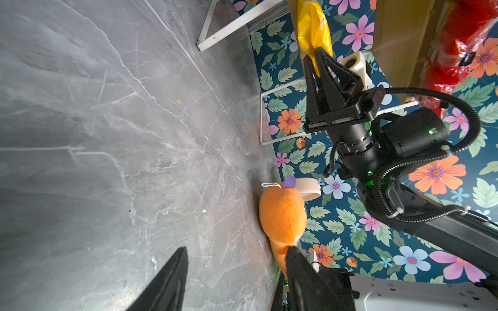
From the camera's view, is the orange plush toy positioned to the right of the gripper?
Yep
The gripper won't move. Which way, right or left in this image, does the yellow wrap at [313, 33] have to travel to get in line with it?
Left
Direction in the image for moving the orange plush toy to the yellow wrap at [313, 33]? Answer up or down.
Up
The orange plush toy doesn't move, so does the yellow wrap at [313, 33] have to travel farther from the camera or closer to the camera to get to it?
Farther
